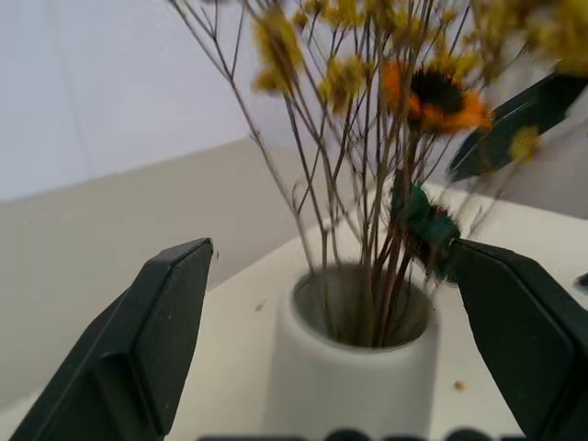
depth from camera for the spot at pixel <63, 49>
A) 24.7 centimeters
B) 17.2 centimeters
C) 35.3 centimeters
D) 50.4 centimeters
D)

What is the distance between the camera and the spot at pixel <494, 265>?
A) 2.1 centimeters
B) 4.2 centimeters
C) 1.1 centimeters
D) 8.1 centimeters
D)

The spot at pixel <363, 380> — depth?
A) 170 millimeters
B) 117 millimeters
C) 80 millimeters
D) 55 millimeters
B)

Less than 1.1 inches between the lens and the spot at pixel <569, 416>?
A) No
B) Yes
A)

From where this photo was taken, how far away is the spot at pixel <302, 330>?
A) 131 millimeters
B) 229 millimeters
A)

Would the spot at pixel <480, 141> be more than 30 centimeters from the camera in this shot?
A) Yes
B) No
B)

